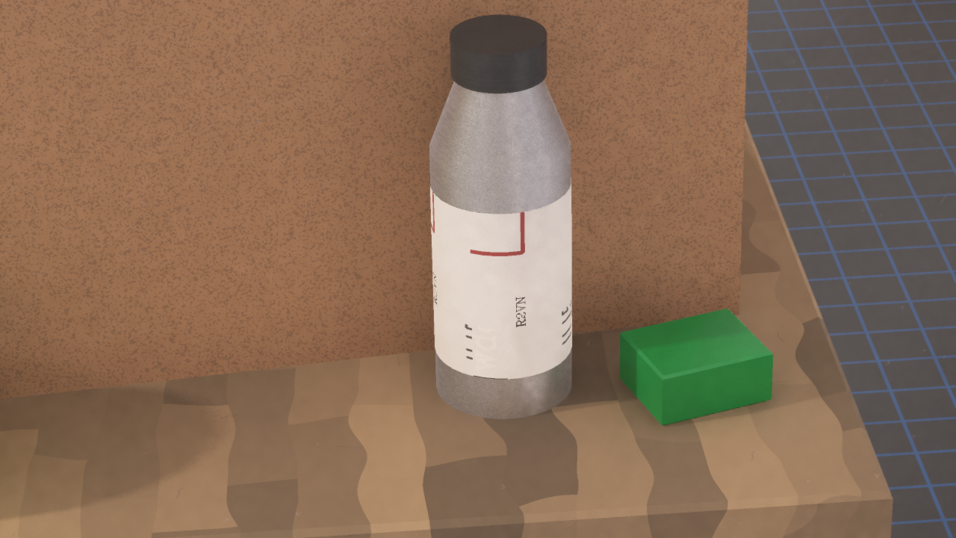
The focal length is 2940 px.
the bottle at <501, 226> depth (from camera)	91 cm
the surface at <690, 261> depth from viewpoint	99 cm
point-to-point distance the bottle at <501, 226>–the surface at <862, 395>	188 cm
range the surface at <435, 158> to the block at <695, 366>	11 cm
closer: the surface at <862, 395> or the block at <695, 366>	the block at <695, 366>
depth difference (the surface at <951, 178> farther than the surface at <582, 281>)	216 cm
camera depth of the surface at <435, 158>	92 cm
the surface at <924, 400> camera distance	275 cm
